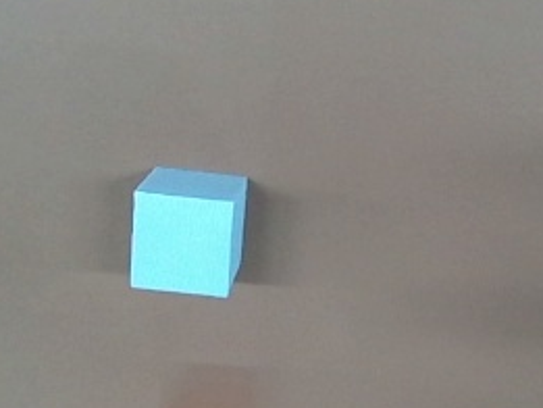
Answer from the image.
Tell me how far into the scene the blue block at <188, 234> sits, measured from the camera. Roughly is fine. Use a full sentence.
From where the picture was taken, the blue block at <188, 234> is about 472 mm away.
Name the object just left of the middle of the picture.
A light blue cube
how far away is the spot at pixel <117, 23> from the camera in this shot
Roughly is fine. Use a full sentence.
The spot at pixel <117, 23> lies at roughly 507 mm from the camera.
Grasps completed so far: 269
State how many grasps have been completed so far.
So far, 269 grasps have been completed.
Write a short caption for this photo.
Light blue cube on a plain surface
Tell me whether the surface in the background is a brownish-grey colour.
Yes, the surface is brownish-grey.
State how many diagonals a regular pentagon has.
A regular pentagon has five diagonals.
